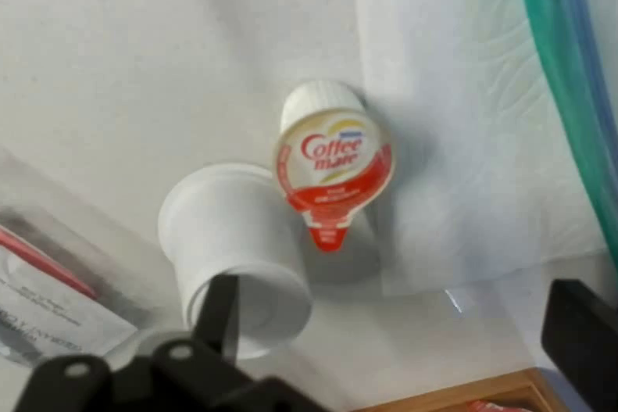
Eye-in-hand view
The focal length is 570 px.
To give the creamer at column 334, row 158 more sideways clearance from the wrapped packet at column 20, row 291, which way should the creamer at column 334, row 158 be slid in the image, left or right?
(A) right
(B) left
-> (A) right
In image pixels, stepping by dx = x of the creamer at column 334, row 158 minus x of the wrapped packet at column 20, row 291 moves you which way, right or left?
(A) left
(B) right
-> (B) right
